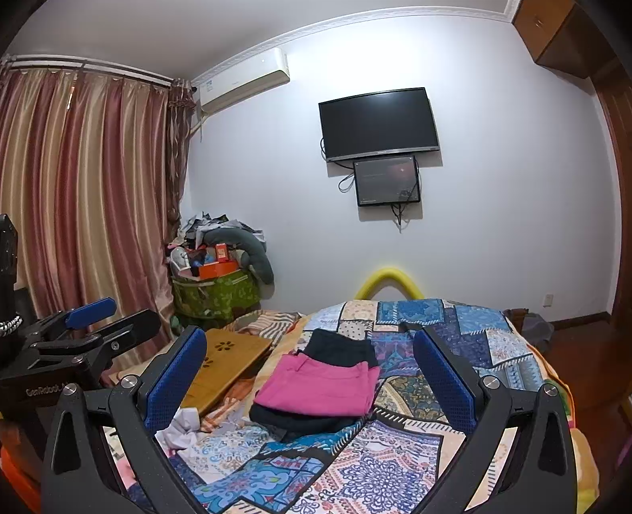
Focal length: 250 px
Point to a folded black garment. Answer in JSON.
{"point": [299, 422]}
distance from camera to the patchwork bedspread seen at (x=400, y=460), in centimetres? Round it. Answer in JSON.
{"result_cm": 29}
Locate a cluttered green stand and estimate the distance from the camera (centimetres). Answer in JSON.
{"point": [216, 292], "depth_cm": 157}
Give a pixel on the wooden lap tray, and its distance along the optical axis in centimetres. Answer in JSON.
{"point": [226, 363], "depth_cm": 77}
